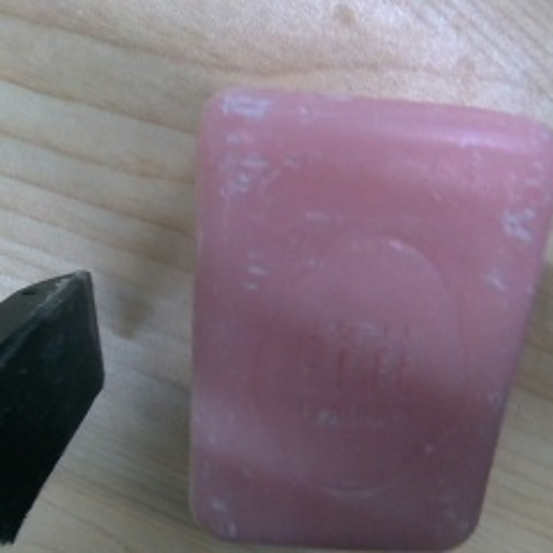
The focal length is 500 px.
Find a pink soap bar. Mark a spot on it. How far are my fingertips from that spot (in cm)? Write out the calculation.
Where the fingertips would meet: at (342, 305), depth ≈ 11.2 cm
Pink soap bar: at (376, 201), depth ≈ 6.4 cm
Ahead = object depth − fingertip depth = 6.4 − 11.2 = -4.8 cm
Right of the fingertips ≈ 0.1 cm
Down from the fingertips ≈ -1.6 cm
Straight-line distance = √(ahead² + right² + down²) = √((-4.8)² + 0.1² + (-1.6)²) = 5.1 cm
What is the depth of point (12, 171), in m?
0.089
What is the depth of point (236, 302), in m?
0.068
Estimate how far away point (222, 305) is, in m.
0.069
